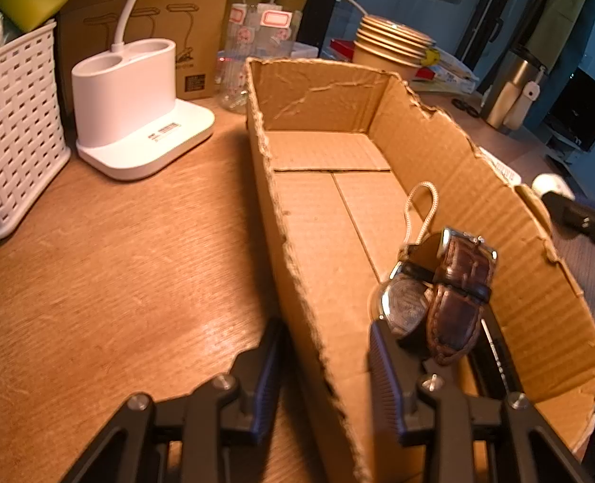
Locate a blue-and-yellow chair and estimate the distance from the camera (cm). Not found.
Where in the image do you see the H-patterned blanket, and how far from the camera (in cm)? Not in frame.
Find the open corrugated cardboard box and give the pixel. <421, 149>
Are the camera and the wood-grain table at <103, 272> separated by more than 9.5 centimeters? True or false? True.
